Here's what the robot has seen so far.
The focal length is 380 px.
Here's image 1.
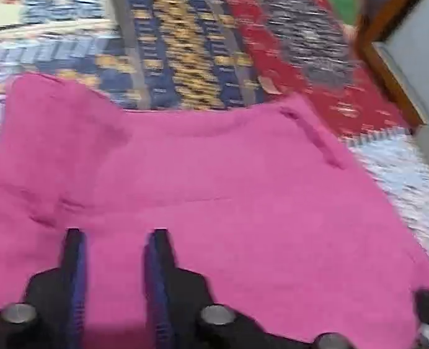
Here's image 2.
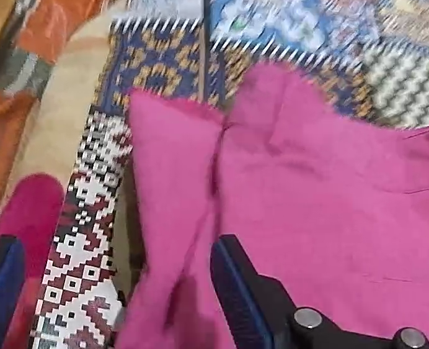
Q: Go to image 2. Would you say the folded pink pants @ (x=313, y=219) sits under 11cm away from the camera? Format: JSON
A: {"value": false}
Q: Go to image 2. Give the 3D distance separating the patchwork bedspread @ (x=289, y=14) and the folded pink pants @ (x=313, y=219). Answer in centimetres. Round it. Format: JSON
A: {"value_cm": 28}
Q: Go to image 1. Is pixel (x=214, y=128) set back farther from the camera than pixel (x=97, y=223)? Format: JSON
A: {"value": true}
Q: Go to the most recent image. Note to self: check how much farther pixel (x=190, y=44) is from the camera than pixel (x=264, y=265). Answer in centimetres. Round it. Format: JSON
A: {"value_cm": 19}
